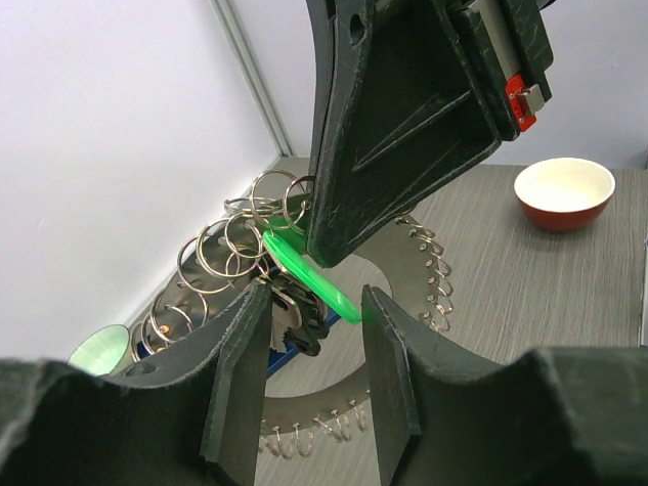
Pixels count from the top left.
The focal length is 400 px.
Relative to the camera, pixel (508, 126) sits at a depth of 140 mm.
Pixel (372, 454) is at a depth of 420 mm.
The distance separating pixel (75, 352) and pixel (384, 68) is roughly 650 mm.
Measured from the camera, pixel (548, 263) is 520 mm away.
In camera coordinates, pixel (157, 192) has a depth of 747 mm.
